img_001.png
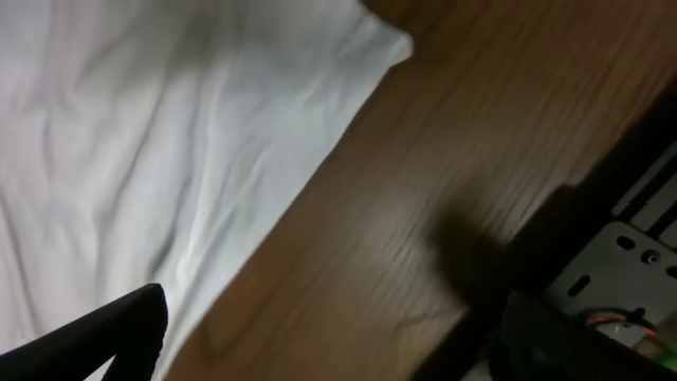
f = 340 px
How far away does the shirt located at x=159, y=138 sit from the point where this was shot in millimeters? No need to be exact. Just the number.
230

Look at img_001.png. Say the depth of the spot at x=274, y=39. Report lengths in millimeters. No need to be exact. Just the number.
207

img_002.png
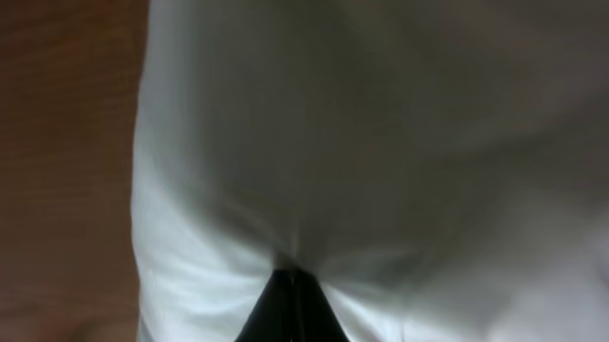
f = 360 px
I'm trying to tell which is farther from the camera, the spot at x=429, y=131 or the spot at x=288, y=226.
spot at x=288, y=226

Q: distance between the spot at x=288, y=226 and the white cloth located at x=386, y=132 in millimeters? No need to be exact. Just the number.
47

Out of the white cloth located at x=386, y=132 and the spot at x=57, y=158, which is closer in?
white cloth located at x=386, y=132

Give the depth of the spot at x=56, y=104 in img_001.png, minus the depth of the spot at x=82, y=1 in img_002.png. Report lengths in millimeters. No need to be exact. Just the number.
125

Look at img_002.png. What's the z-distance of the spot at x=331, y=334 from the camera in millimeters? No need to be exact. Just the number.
63

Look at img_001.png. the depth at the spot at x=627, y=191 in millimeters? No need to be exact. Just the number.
196

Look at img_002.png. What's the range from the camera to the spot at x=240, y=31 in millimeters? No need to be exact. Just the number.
97

